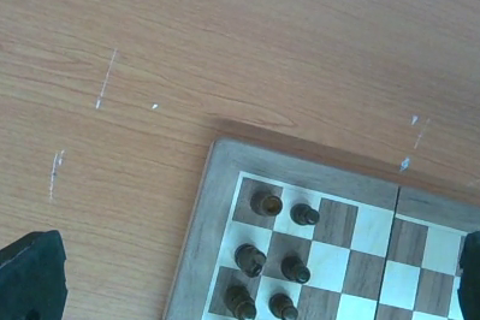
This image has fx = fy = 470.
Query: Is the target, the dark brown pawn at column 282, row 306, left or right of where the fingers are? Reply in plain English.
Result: Right, I think.
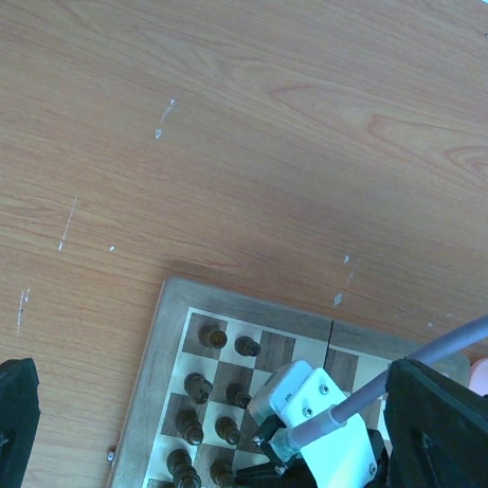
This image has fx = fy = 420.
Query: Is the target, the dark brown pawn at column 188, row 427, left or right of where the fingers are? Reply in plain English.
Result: Left, I think.
